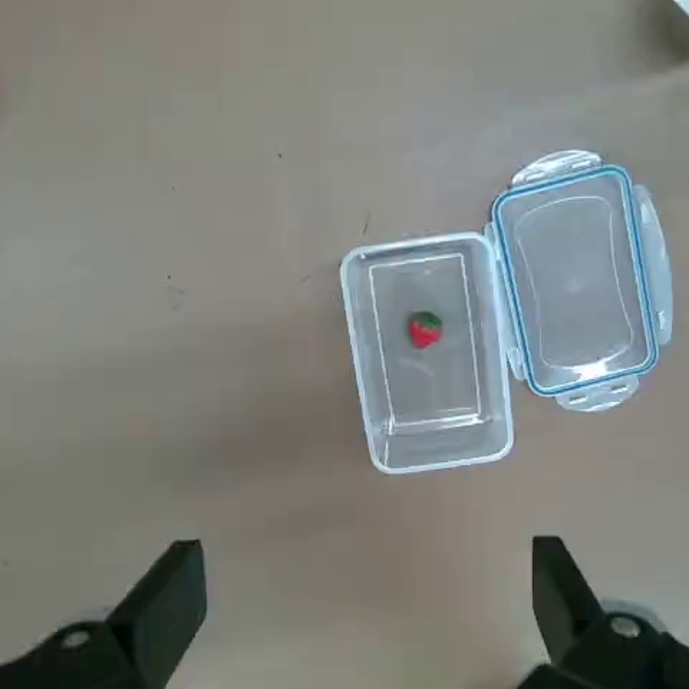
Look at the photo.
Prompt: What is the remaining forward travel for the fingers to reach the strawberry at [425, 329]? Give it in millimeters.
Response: 375mm ahead.

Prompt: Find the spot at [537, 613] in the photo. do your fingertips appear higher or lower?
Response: The fingertips are higher in the photo.

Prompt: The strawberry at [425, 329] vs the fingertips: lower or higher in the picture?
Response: The strawberry at [425, 329] is higher in the picture.

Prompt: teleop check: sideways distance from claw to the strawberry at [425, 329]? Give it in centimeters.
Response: It's 2.8cm to the right.

